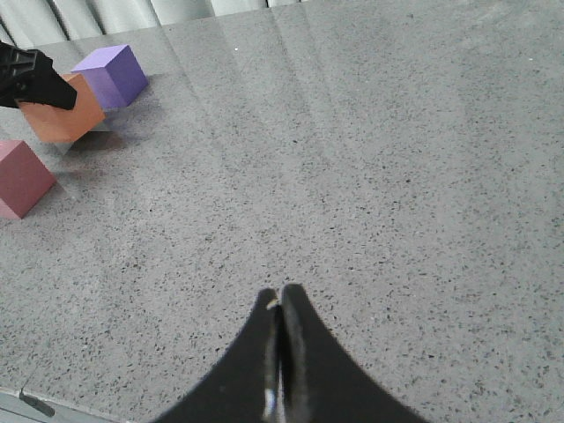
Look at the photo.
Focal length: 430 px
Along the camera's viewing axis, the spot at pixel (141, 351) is 29.9 cm out.
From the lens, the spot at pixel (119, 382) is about 28.6 cm away.
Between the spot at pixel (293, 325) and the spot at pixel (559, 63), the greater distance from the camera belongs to the spot at pixel (559, 63).
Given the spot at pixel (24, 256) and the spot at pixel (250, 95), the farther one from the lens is the spot at pixel (250, 95).
